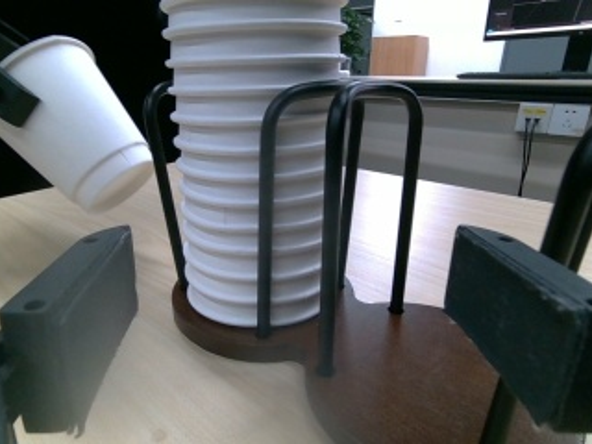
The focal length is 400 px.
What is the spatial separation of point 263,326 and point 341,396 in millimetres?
49

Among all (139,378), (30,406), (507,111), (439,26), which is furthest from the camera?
(439,26)

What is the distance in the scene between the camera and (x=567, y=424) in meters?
0.07

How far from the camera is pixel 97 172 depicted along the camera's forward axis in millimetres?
244

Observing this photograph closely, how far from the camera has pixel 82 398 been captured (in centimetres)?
6.6

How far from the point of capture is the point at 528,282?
7.6cm

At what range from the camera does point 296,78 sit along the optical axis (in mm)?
167

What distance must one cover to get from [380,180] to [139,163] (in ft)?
1.12

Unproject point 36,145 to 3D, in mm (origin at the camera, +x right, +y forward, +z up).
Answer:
(-165, 238, 49)

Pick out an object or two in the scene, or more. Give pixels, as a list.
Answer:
- dark wire holder [409, 370]

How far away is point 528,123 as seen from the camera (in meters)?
1.28

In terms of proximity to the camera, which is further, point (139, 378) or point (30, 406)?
point (139, 378)

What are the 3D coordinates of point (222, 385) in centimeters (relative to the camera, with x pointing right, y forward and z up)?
(-3.4, 18.1, -7.5)

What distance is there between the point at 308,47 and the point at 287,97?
2.6 cm

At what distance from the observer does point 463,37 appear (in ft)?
13.12

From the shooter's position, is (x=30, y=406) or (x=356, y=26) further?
(x=356, y=26)

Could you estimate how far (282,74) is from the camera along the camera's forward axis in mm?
164

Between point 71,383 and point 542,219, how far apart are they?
43.6 centimetres
